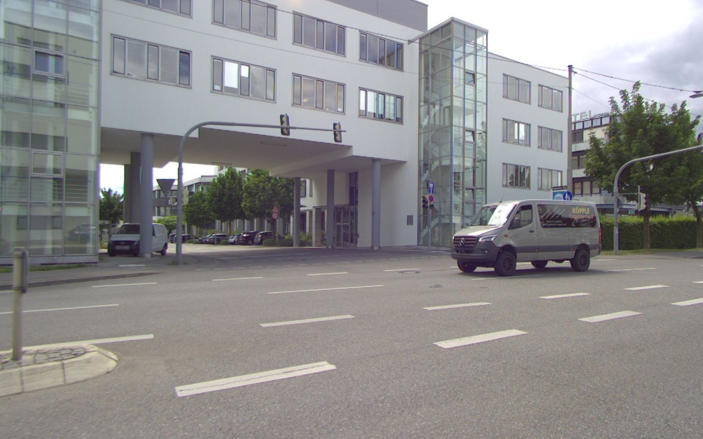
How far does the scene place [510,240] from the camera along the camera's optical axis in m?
13.7

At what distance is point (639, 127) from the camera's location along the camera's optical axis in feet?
91.8

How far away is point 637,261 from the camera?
1650 centimetres

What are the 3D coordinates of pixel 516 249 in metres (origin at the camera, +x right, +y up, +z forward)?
(5.32, -0.94, 13.73)

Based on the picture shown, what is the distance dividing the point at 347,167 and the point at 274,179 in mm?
10164

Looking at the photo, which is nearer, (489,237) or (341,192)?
(489,237)

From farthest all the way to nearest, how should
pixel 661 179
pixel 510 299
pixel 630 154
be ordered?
1. pixel 661 179
2. pixel 630 154
3. pixel 510 299

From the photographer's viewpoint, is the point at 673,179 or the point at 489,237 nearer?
the point at 489,237

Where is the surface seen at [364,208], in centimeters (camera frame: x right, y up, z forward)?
(103, 90, 3511)

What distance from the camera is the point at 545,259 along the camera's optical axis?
1684cm

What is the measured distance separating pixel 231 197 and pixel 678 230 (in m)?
48.1

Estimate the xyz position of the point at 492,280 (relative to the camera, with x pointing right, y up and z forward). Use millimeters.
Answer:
(3578, -1483, 10798)

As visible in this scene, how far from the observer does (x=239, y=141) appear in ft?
95.4

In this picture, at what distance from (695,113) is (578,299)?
2650 cm

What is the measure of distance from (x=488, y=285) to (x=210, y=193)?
5189cm

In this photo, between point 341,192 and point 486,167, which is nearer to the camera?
point 486,167

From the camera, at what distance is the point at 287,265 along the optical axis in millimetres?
15126

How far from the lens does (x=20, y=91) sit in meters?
18.0

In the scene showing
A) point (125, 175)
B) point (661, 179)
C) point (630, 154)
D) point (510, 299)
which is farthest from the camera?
point (125, 175)

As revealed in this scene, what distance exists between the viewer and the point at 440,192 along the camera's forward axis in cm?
3160

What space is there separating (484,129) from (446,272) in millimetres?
25233

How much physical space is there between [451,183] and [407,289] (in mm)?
20998

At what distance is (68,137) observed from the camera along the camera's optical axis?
1855 cm
